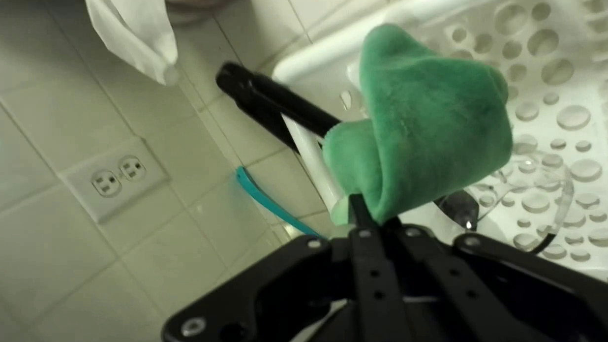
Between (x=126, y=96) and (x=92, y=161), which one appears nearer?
(x=92, y=161)

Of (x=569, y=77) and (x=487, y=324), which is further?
(x=569, y=77)

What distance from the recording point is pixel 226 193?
589 mm

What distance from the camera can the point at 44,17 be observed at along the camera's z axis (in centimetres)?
44.0

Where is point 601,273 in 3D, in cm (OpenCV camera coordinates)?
(30.5, 10.5, 36.8)

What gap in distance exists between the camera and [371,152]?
0.495 feet

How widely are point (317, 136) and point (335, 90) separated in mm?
90

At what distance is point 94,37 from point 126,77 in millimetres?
61

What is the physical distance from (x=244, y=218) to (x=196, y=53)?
269 millimetres

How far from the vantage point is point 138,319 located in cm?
45.1

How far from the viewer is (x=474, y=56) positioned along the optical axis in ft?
1.12

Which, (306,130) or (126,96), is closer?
(306,130)

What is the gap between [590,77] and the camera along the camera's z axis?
0.30 meters

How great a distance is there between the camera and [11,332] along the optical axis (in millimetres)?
363

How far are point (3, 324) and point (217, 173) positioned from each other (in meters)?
0.31

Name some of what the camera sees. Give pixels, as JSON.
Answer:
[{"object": "green cloth", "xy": [441, 127]}]

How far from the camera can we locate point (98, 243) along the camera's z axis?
1.418ft

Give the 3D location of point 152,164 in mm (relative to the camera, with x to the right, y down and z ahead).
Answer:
(-211, -9, 506)
